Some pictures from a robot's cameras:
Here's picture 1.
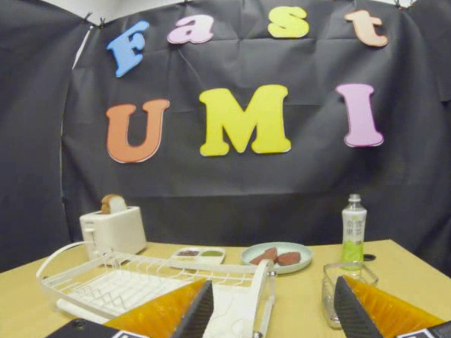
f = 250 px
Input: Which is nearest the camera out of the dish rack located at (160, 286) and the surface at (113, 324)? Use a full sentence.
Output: Between the dish rack located at (160, 286) and the surface at (113, 324), the lens is nearest to the surface at (113, 324).
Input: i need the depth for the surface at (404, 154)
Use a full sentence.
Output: The surface at (404, 154) has a depth from the camera of 30.5 inches.
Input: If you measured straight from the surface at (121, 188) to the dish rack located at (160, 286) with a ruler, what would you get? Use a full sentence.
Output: Taking depth into account, the surface at (121, 188) and the dish rack located at (160, 286) are 24.1 inches apart.
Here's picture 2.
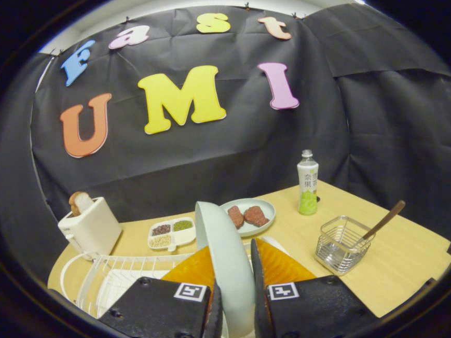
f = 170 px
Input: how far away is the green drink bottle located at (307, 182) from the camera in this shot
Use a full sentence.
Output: The green drink bottle located at (307, 182) appears at a camera distance of 16.7 inches.
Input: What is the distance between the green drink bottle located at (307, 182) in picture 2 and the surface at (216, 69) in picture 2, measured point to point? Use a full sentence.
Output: In the real scene, the green drink bottle located at (307, 182) in picture 2 and the surface at (216, 69) in picture 2 are separated by 25.2 inches, point to point.
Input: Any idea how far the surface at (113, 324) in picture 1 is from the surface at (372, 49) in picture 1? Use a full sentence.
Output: Measured in 3D, the distance from the surface at (113, 324) in picture 1 to the surface at (372, 49) in picture 1 is 48.5 inches.
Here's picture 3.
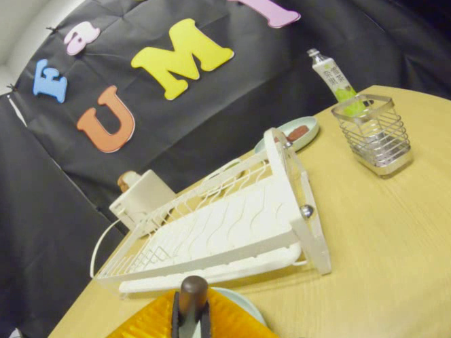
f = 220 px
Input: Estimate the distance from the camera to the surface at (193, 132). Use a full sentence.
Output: The camera sees the surface at (193, 132) at a depth of 33.4 inches.
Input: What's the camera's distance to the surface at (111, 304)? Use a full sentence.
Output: Looking through the camera, the surface at (111, 304) is about 15.1 inches away.
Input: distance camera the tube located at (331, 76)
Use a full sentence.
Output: The depth of the tube located at (331, 76) is 16.5 inches.
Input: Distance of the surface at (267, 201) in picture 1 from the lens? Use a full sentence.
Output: The surface at (267, 201) in picture 1 lies at roughly 34.1 inches from the camera.
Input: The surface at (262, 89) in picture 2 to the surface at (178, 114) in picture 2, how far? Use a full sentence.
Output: The vector from the surface at (262, 89) in picture 2 to the surface at (178, 114) in picture 2 has a length of 15.5 inches.
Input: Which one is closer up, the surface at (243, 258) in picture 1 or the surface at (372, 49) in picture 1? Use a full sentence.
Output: Out of the surface at (243, 258) in picture 1 and the surface at (372, 49) in picture 1, closest to the camera is the surface at (243, 258) in picture 1.
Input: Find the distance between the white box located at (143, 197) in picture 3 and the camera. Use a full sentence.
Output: Measured from the camera, the white box located at (143, 197) in picture 3 is 24.8 inches away.
